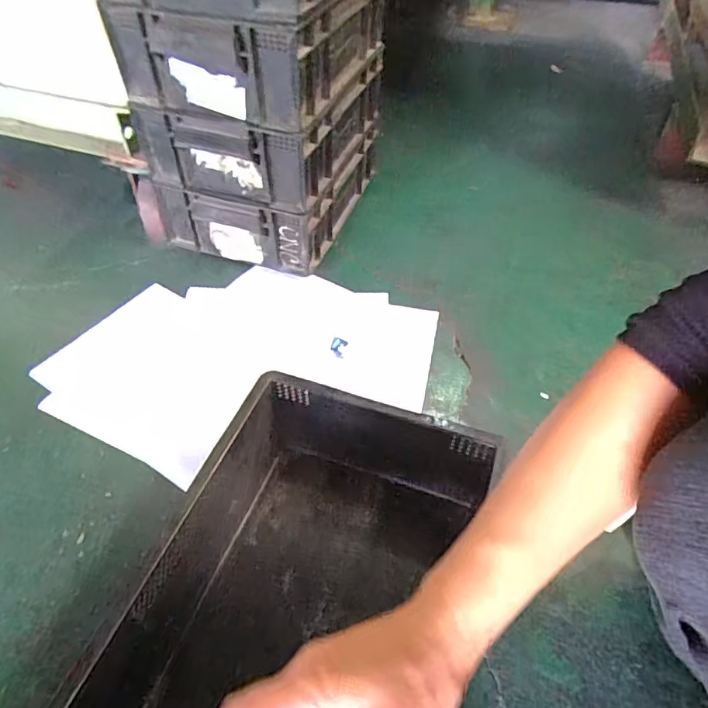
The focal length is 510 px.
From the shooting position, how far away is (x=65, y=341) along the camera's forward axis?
70.9 centimetres

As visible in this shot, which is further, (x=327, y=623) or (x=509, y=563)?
(x=327, y=623)

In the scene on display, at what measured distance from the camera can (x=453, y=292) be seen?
779 mm

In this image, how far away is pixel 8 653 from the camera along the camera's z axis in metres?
0.45

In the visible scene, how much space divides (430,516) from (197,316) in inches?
17.16

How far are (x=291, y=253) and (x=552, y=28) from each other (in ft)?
5.90

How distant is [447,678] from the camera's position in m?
0.23

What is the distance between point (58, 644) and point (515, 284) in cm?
72.7

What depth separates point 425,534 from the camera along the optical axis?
0.52m

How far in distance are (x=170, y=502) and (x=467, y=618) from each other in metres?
0.38

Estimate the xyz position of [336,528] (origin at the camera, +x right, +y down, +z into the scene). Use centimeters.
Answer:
(-1.8, 18.0, 52.0)

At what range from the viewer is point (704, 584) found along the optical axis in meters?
0.18

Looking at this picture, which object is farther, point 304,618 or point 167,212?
point 167,212

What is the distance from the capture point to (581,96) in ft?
4.26

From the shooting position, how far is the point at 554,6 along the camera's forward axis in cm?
180.0

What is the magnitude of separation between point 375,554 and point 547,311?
451 mm

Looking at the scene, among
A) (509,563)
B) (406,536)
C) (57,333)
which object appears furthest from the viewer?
(57,333)

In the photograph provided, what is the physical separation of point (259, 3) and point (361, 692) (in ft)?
1.92

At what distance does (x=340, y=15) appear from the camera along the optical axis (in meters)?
0.64

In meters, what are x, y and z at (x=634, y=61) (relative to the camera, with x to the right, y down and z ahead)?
(0.760, -0.792, 1.371)

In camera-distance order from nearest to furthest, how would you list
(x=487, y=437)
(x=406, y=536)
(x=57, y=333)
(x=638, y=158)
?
(x=487, y=437)
(x=406, y=536)
(x=57, y=333)
(x=638, y=158)

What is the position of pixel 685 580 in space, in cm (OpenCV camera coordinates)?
(12.3, 8.4, 18.6)
